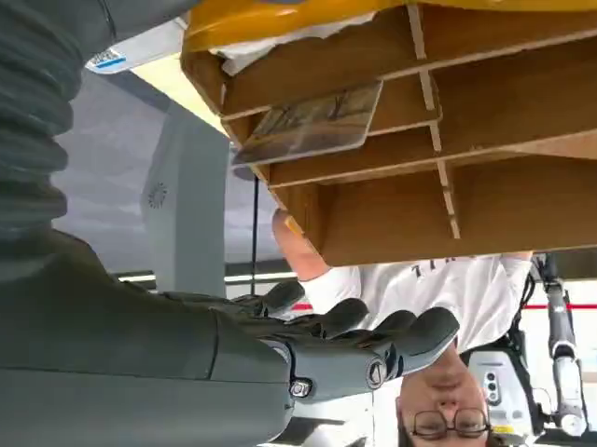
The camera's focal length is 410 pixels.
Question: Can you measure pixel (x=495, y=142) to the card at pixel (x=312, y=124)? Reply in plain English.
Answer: Best guess: 9 cm.

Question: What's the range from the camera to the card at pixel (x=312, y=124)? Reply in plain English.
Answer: About 16 cm.

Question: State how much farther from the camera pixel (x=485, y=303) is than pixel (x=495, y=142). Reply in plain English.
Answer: by 67 cm

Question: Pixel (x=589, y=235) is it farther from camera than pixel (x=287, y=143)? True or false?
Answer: True

